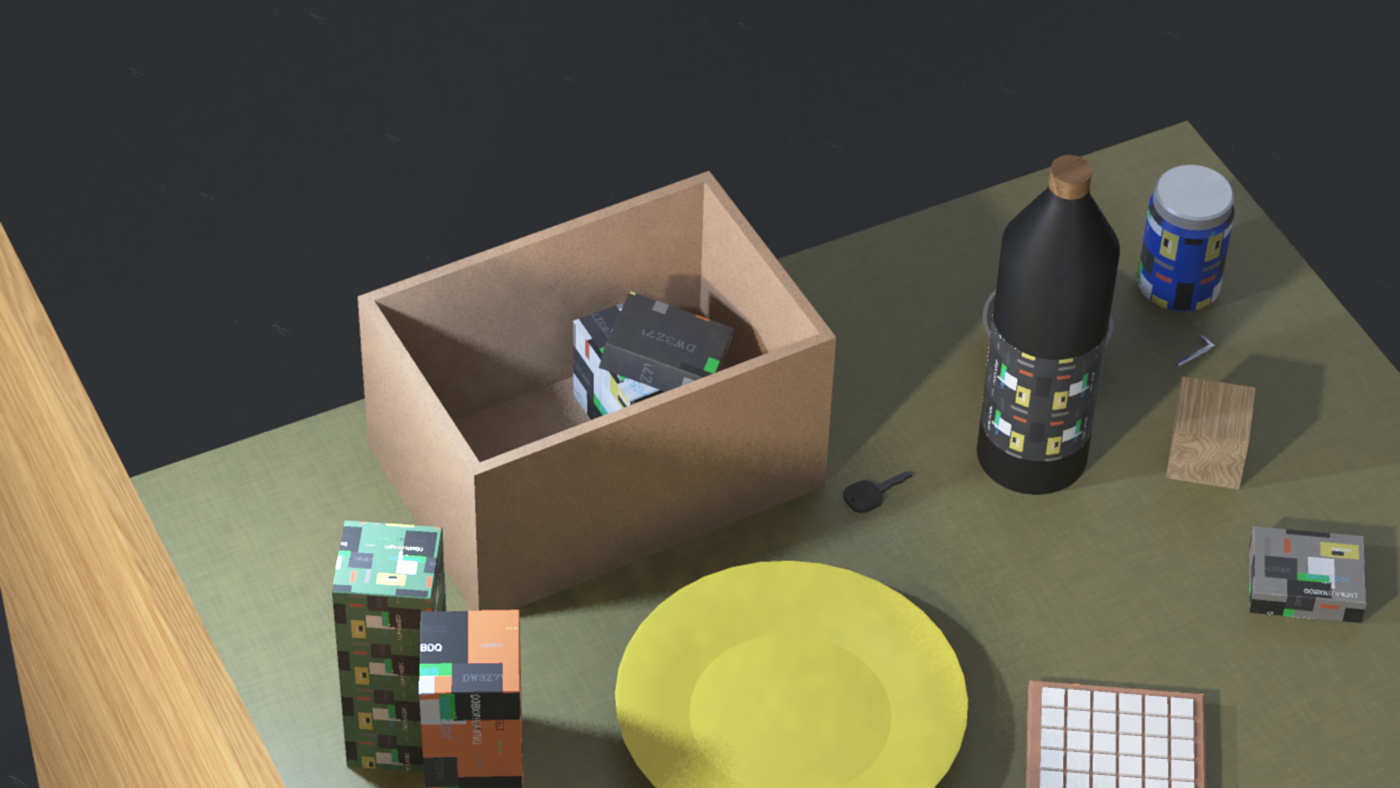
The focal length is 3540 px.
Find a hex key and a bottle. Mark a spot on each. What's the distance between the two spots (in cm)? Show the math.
Hex key: at (1197, 353), depth ≈ 287.0 cm
Bottle: at (1048, 336), depth ≈ 263.6 cm
Offset across the image ≈ 14.4 cm
Depth offset = 287.0 - 263.6 = 23.4 cm
Distance = √(offset across the image² + depth offset²) = √(14.4² + 23.4²) = 27.5 cm
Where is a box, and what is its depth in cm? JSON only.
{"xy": [384, 637], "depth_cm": 246.1}
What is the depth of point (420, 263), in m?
3.872
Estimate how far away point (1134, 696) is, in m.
2.616
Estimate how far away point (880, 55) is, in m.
4.116
